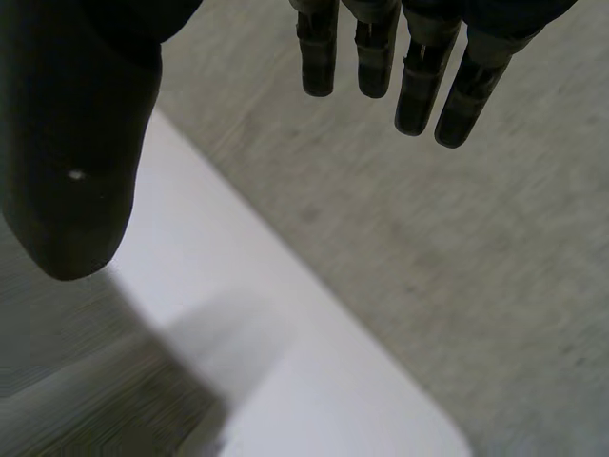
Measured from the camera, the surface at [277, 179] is 64.7 cm away.
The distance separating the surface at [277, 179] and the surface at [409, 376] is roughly 39.6 cm.
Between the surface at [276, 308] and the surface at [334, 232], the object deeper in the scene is the surface at [334, 232].
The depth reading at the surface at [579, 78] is 48.9 cm.
